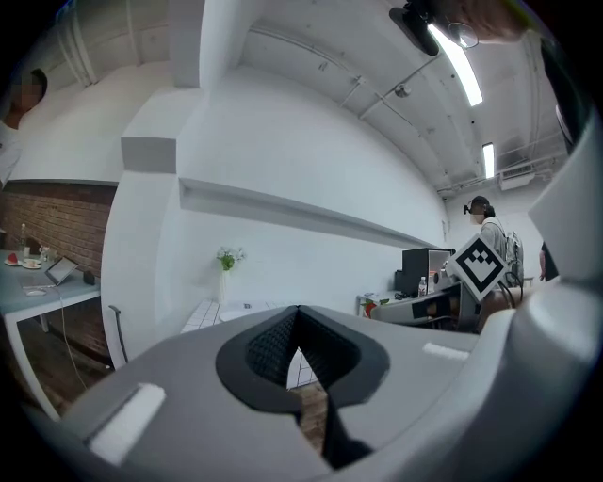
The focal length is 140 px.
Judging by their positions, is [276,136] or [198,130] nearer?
[198,130]

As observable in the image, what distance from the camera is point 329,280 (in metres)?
1.05

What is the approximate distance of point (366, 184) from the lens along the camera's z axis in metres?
1.19

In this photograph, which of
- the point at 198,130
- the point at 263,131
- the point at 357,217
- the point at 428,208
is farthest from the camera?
the point at 428,208

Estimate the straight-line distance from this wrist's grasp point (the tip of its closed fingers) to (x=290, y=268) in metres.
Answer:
0.84

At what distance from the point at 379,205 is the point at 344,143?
0.68m

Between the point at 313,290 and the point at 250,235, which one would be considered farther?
the point at 313,290

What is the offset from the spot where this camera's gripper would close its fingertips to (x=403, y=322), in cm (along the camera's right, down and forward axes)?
(10.2, 3.6, 0.9)

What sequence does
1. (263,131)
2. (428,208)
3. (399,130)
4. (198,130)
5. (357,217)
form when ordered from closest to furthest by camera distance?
1. (198,130)
2. (263,131)
3. (357,217)
4. (399,130)
5. (428,208)

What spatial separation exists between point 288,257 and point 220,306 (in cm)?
50.4

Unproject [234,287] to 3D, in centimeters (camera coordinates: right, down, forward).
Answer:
(-39.0, 28.8, 77.1)

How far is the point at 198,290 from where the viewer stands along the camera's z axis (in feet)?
2.24

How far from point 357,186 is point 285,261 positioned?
0.86 metres

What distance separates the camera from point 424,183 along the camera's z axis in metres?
2.18

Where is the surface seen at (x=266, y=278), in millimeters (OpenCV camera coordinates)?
(-213, 247, 858)

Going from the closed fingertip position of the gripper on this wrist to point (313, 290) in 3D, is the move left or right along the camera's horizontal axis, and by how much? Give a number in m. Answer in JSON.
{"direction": "right", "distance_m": 0.086}

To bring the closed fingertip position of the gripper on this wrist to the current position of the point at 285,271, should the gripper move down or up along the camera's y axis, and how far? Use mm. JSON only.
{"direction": "down", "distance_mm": 162}

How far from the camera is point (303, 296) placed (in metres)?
0.95

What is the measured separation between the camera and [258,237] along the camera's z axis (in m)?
0.87

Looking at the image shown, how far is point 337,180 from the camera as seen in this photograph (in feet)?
3.39

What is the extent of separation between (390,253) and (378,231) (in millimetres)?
325

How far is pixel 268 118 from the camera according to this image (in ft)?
2.80

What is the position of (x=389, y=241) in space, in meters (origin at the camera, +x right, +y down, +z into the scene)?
(1.013, 0.029, 1.457)

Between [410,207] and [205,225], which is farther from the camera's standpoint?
[410,207]

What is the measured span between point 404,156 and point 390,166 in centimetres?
86.8

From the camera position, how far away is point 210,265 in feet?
2.40

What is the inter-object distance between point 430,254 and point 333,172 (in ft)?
3.51
